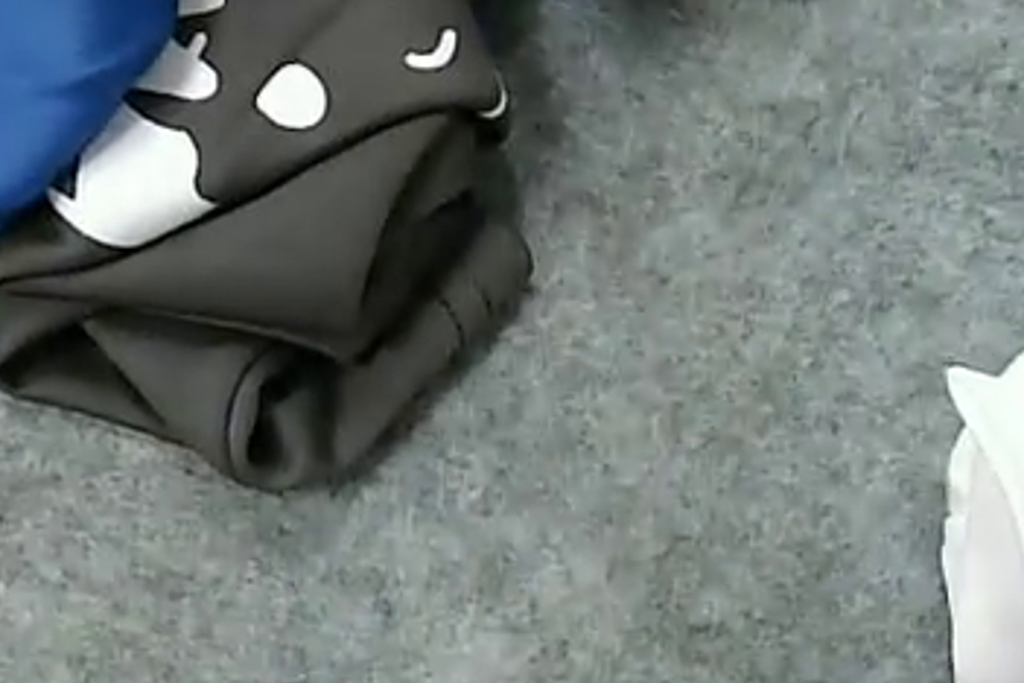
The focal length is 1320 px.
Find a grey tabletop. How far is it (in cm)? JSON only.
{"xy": [625, 471], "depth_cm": 22.4}
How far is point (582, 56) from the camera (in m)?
0.237
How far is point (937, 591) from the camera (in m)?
0.216
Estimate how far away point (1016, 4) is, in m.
0.230
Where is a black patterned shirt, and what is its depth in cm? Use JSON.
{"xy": [313, 281], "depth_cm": 20.7}
